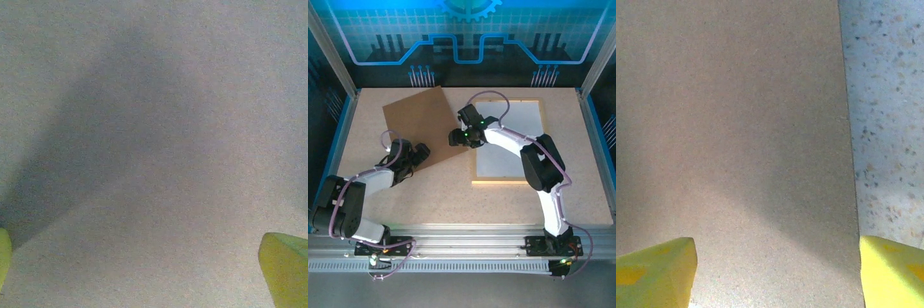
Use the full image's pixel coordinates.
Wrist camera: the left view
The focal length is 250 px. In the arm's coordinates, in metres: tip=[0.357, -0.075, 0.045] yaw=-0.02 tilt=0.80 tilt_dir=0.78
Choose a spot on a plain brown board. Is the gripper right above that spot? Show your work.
Plain brown board: at (131, 129)
Where the gripper would land: (94, 228)
Error right in the image ~ 0.020 m
Error up in the image ~ 0.049 m
Image right, in the arm's axes = (cos(yaw), sin(yaw)) = (cos(-0.02), sin(-0.02)) = (1.000, -0.020)
Image up, in the arm's axes = (-sin(yaw), cos(yaw)) = (0.020, 1.000)
Move = error right * image right + error up * image up = 0.020 * (1.000, -0.020) + 0.049 * (0.020, 1.000) = (0.021, 0.049) m
Target = tip + move = (0.357, -0.075) + (0.021, 0.049) = (0.378, -0.026) m
Length of the move = sqrt(0.021**2 + 0.049**2) = 0.053 m
Lined up (within 0.02 m)? 0.053 >= 0.02, so no
